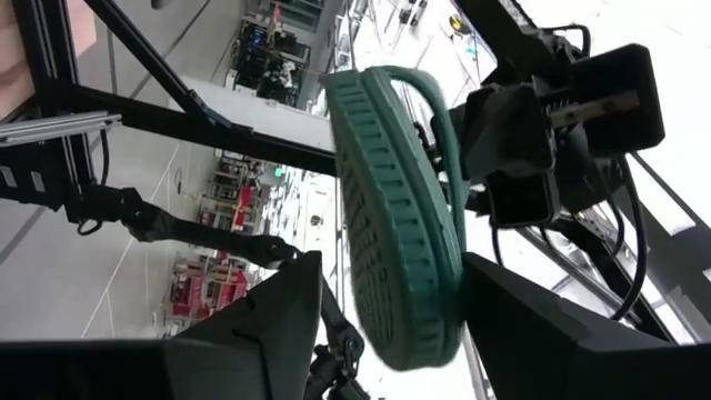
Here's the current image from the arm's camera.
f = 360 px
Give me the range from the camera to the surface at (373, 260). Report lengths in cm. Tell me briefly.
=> The distance from the camera to the surface at (373, 260) is 10 cm.
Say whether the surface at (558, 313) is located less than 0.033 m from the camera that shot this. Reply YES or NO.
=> NO
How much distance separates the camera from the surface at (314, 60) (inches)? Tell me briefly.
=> The z-distance from the camera to the surface at (314, 60) is 195 in.
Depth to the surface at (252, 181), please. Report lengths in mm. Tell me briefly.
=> The surface at (252, 181) lies at roughly 5068 mm from the camera.
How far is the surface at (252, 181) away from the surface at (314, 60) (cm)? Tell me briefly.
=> Between the surface at (252, 181) and the surface at (314, 60), the distance is 189 cm.
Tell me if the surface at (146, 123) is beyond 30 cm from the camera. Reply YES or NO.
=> YES
